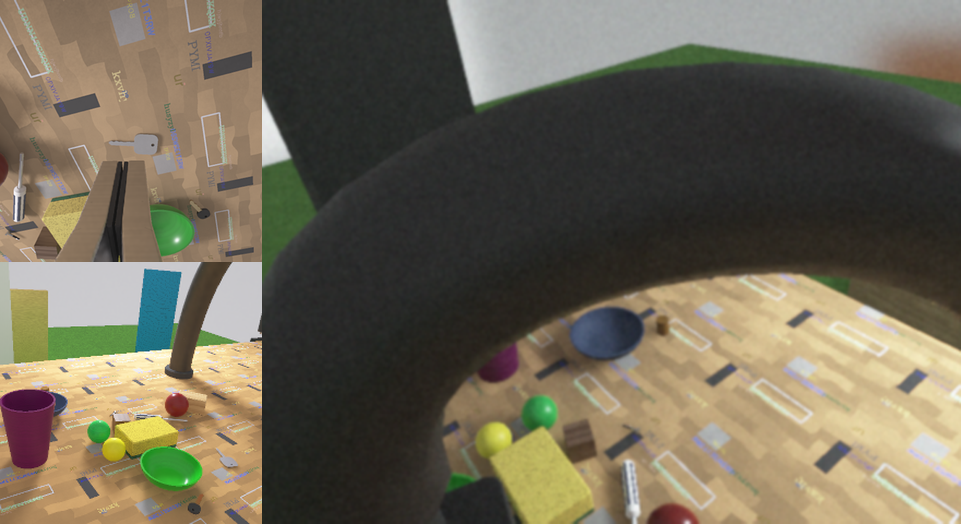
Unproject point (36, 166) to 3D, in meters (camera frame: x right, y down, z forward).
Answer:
(-0.117, 0.044, 0.260)

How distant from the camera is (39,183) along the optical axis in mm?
273

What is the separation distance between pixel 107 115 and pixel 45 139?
3.20 inches

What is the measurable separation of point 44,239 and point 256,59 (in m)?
0.35

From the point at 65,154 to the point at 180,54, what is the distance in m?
0.17

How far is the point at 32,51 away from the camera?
0.642 feet

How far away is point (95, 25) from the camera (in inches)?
7.15

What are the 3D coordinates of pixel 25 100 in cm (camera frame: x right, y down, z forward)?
(-11.0, -3.2, 21.9)

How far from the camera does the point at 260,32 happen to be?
17.6 centimetres

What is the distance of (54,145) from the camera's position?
243mm

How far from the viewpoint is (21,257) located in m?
0.35

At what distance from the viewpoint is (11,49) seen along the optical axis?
195 millimetres

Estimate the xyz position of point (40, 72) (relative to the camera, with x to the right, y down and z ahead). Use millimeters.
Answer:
(-88, -57, 204)

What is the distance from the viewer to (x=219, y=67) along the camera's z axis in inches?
7.57

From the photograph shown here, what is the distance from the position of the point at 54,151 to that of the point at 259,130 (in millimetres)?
243

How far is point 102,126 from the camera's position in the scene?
0.23 m

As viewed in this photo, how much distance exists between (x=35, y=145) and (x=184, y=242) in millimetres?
241
